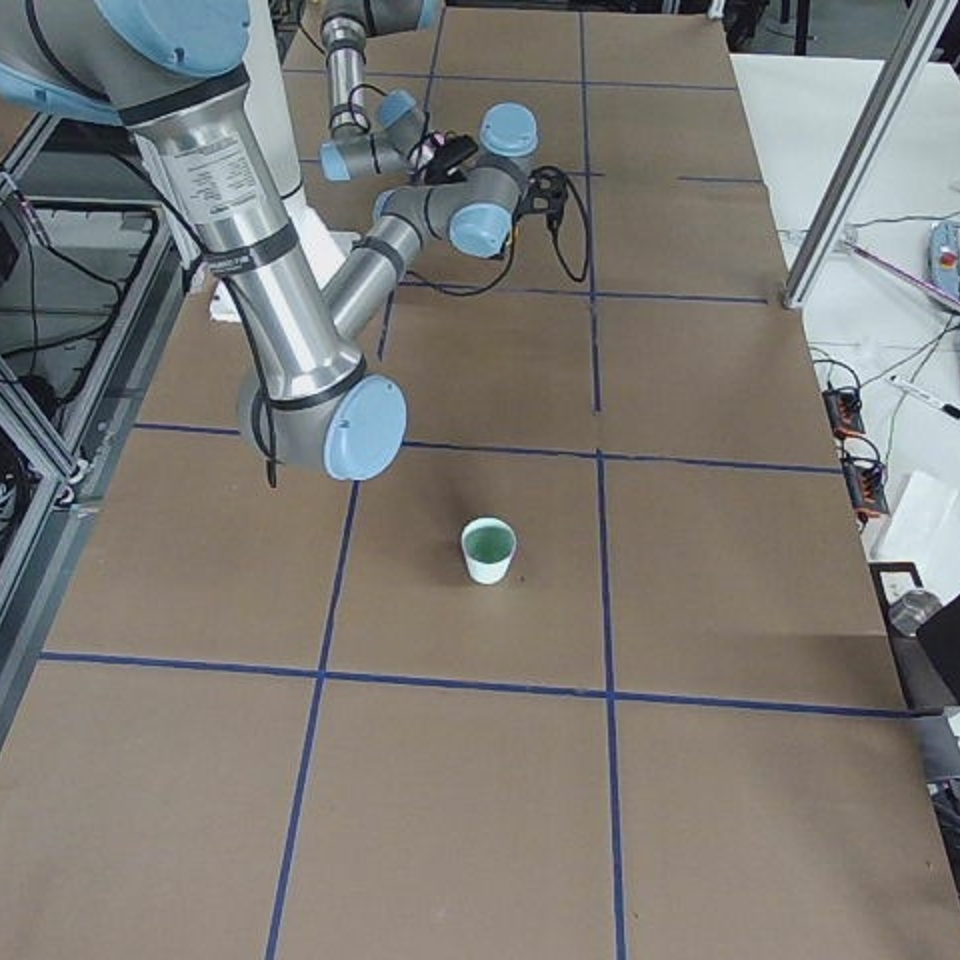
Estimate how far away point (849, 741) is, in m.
0.972
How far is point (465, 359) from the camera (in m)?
1.361
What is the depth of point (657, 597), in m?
1.092
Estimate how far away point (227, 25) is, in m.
0.587
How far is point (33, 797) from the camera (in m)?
0.933
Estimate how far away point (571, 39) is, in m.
2.065
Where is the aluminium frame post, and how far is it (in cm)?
(923, 35), 101.6 cm
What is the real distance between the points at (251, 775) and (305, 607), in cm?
23.6
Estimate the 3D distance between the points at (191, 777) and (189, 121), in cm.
77.1
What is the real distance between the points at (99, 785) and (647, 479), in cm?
90.2
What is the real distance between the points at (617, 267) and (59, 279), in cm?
203.4
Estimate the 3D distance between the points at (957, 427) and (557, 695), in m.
0.983
